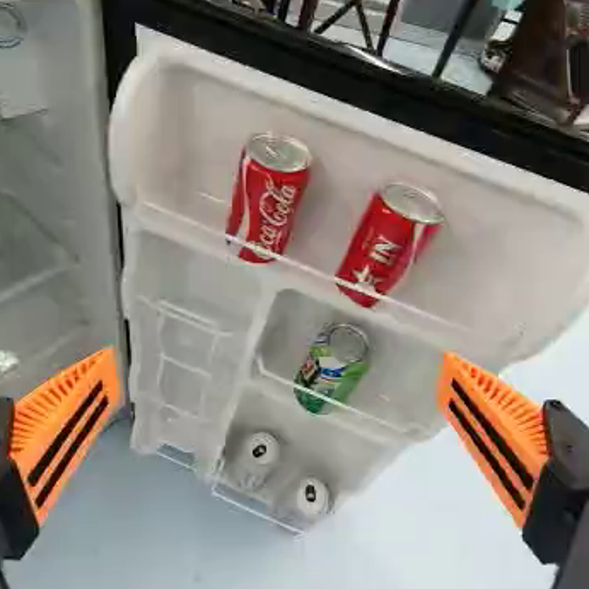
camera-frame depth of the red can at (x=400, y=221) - 30.4 cm.
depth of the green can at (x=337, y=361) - 43.1 cm.
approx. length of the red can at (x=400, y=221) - 9.1 cm.
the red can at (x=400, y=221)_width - 5.2 cm.
